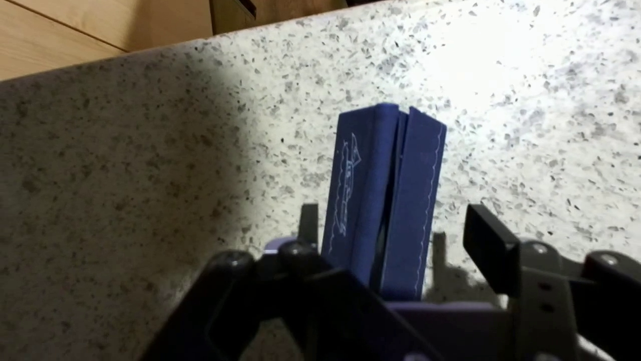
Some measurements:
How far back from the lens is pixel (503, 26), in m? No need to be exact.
0.21
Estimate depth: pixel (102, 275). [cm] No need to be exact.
27
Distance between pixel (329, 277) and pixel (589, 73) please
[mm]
200
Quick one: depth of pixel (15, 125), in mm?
285
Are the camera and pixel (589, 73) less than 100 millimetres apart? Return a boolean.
False
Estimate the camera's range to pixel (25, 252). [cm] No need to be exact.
28
